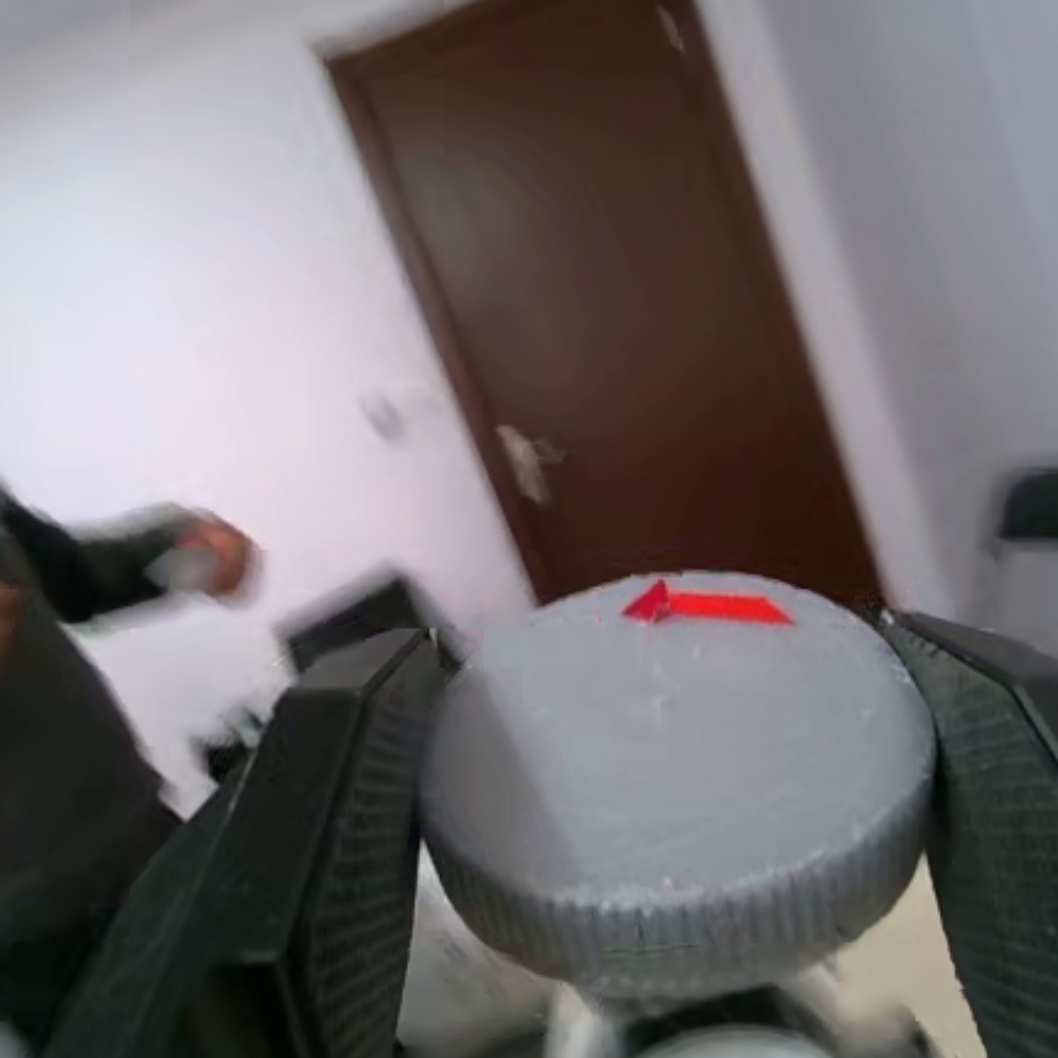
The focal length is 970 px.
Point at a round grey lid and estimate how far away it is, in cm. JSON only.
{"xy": [678, 759], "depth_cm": 8.7}
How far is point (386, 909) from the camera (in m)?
0.078
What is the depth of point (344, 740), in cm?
7.4
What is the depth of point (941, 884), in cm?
9.1
